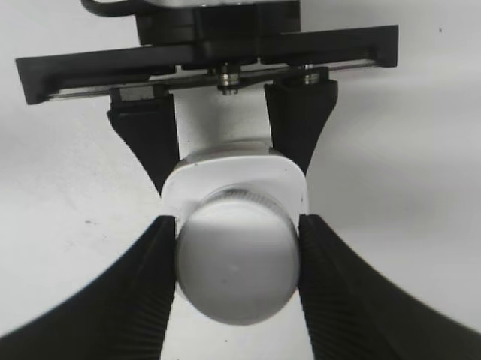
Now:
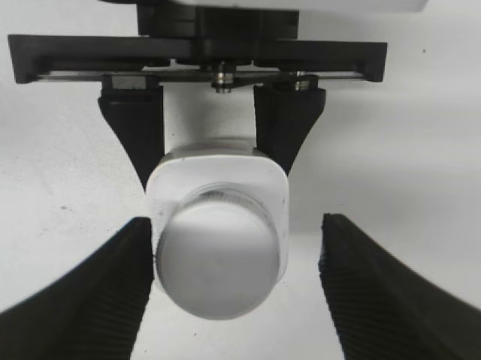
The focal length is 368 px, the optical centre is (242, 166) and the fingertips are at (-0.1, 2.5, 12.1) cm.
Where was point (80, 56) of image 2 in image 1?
[86, 72]
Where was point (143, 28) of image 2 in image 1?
[143, 37]
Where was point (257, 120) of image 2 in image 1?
[270, 119]
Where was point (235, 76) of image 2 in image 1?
[241, 76]
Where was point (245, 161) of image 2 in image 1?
[259, 161]
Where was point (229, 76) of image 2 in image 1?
[234, 76]
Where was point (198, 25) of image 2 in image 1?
[196, 28]
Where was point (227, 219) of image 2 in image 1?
[245, 218]
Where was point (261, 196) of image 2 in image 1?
[277, 195]
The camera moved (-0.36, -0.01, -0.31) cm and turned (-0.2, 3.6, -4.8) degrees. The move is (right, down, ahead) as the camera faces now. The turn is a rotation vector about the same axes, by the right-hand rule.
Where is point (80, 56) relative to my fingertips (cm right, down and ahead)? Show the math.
Same point in image 1: (86, 72)
Lens distortion: small
Corrected for the turn = (86, 72) rotated by (0.2, -3.6, 4.8) degrees = (67, 54)
Parallax in x = 67 - 80 = -13 px
Pixels from centre = 67 - 242 = -175 px
Depth = (focal length · move right - pixels from centre · move ahead) / parallax = (368 · (-0.36) - (-175) · (-0.31)) / (-13) = (-132.48 - 54.25) / (-13) = -186.73 / (-13) = 14.4 cm
Right of the camera = (x - centre x) · depth / focal length = (80 - 242) · 14.4 / 368 = -6.3 cm
Down from the camera = (y - centre y) · depth / focal length = (56 - 166) · 14.4 / 368 = -4.3 cm
From the fingertips = (right, down, depth) - fingertips = (-6.3, -4.3, 14.4) - (-0.1, 2.5, 12.1) = (-6.2, -6.8, 2.3) cm
Would closing now pinch that exact spot? no
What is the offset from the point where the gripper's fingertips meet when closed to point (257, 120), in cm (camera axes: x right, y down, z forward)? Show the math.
Same point in image 1: (270, 119)
Lens distortion: small
Corrected for the turn = (270, 119) rotated by (0.2, -3.6, 4.8) degrees = (251, 119)
Parallax in x = 251 - 257 = -6 px, too small to triangulate
Estimated depth ≈ 18.0 cm
Right of the camera = (x - centre x) · depth / focal length = (257 - 242) · 18.0 / 368 = 0.7 cm
Down from the camera = (y - centre y) · depth / focal length = (120 - 166) · 18.0 / 368 = -2.2 cm
From the fingertips = (right, down, depth) - fingertips = (0.7, -2.2, 18.0) - (-0.1, 2.5, 12.1) = (0.8, -4.7, 5.9) cm
Would closing now pinch that exact spot? no
